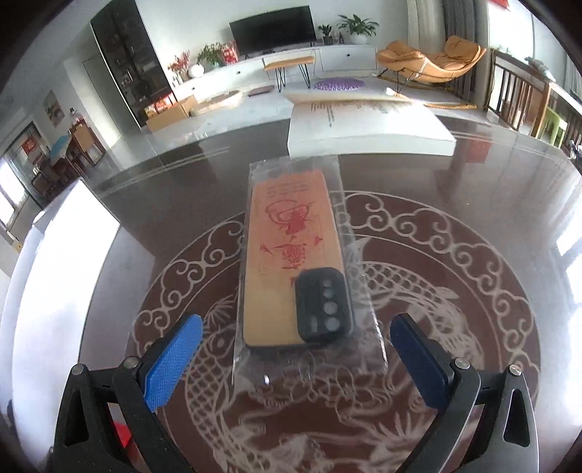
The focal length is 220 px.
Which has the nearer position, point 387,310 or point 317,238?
point 387,310

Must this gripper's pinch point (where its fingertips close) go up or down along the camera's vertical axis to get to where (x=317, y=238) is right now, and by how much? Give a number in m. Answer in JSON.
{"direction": "up", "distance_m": 0.045}

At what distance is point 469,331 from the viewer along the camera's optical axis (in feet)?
0.367

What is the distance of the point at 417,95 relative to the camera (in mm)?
1337

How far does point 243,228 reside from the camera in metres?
0.198

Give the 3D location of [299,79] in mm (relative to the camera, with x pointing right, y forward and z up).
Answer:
(61, 1851, 1787)

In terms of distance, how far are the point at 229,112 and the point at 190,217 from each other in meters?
2.028

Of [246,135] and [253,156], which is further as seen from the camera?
[246,135]

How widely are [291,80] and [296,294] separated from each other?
250.1cm

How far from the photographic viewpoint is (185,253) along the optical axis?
0.197 metres

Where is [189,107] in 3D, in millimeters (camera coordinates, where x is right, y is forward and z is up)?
(-1197, 1984, 1631)

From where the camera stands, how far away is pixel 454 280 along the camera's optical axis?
0.440ft

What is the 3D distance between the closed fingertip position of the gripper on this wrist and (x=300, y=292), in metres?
0.016

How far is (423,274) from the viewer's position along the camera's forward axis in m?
0.143

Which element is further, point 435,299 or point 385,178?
point 385,178

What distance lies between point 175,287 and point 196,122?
2.270 metres

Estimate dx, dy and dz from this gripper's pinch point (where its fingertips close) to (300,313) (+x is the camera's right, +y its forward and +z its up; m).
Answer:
(0.003, 0.004, -0.002)

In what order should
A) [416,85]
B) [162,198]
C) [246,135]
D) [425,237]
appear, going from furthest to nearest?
[416,85]
[246,135]
[162,198]
[425,237]

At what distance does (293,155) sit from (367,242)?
0.438ft

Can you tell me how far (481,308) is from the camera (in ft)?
0.384

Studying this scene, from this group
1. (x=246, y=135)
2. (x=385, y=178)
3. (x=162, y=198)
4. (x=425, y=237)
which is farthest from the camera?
(x=246, y=135)

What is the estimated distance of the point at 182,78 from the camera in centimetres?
187.4

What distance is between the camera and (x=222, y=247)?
0.628 ft

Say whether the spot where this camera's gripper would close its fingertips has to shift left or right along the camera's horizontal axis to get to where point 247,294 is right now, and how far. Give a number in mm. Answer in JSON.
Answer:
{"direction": "left", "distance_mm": 33}

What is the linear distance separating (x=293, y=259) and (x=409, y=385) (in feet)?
0.379

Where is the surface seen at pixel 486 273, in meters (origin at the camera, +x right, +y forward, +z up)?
(0.152, 0.129, -0.018)

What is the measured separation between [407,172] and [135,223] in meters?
0.338
